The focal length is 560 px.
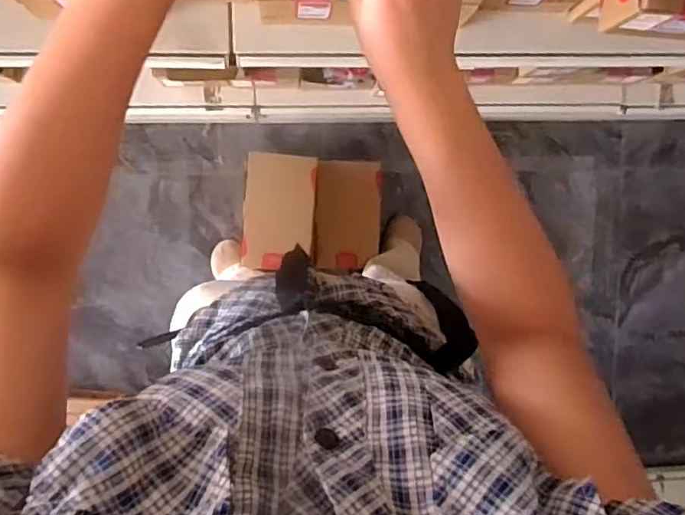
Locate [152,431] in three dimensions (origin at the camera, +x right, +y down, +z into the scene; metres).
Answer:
(-0.088, 0.080, 0.259)

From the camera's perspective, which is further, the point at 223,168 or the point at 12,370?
the point at 223,168

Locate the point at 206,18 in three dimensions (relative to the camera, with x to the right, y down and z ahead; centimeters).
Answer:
(-21.7, -37.9, 89.1)

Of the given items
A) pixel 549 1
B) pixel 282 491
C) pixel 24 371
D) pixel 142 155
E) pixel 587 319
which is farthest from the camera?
pixel 587 319

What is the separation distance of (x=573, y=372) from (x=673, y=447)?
5.083 feet

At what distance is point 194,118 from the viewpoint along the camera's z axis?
1.37 metres

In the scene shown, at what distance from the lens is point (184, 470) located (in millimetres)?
252

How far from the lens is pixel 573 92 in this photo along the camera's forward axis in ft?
4.81

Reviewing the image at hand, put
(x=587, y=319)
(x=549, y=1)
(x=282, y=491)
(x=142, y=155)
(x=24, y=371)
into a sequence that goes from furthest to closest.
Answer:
1. (x=587, y=319)
2. (x=142, y=155)
3. (x=549, y=1)
4. (x=24, y=371)
5. (x=282, y=491)

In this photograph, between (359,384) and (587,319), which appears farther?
(587,319)

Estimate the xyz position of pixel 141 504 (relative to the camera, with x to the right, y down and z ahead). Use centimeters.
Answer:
(-8.4, 10.3, 23.4)

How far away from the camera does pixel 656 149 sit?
161.0 cm

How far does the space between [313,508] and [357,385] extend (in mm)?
78

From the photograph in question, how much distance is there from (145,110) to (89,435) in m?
1.24

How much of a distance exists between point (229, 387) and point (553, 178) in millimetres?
1533

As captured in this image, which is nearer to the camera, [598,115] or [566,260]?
[598,115]

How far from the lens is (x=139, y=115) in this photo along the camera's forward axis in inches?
52.87

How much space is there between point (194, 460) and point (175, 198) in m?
1.29

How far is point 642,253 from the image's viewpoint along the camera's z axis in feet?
5.37

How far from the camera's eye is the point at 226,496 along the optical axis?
23.5 centimetres

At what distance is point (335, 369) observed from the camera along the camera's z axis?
13.14 inches

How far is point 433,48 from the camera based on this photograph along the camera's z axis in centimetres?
37.2

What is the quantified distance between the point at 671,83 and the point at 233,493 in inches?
59.50
